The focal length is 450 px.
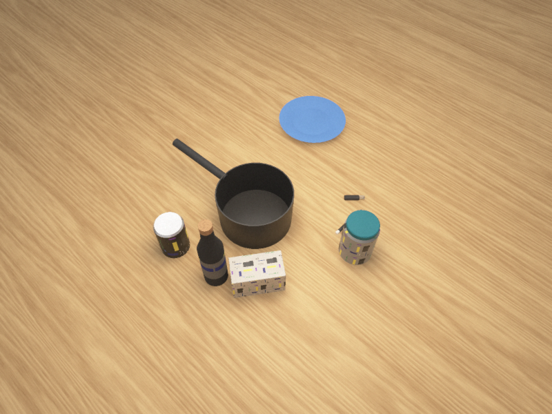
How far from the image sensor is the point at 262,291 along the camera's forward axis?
1.075 metres

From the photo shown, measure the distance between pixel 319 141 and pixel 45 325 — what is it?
879 millimetres

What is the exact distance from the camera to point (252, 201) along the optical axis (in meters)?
1.241

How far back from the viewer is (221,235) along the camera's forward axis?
1.181 metres

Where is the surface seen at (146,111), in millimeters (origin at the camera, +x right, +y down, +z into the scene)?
(-421, -311, 1450)

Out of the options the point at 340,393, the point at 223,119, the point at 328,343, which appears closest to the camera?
the point at 340,393

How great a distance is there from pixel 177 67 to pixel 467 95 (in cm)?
100.5

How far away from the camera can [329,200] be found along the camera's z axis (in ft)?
4.101

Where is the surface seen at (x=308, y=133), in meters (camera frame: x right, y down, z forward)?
(0.100, -0.230, 1.393)

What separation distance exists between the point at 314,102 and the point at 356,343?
79.7cm

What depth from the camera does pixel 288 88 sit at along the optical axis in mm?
1520

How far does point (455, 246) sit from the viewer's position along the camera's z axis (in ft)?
3.829

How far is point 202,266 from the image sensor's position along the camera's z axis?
1.031 m

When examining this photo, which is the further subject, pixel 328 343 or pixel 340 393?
pixel 328 343

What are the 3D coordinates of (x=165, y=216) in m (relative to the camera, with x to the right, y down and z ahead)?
(-0.267, 0.023, 1.082)

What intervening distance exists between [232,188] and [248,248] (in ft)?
0.582

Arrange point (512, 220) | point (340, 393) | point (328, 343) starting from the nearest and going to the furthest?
point (340, 393) → point (328, 343) → point (512, 220)

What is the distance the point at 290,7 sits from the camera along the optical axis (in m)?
1.803

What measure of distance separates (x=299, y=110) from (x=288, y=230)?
0.464 metres

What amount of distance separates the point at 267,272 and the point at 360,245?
22.8 cm

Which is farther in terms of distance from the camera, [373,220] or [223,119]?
[223,119]

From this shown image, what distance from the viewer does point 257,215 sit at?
1214mm
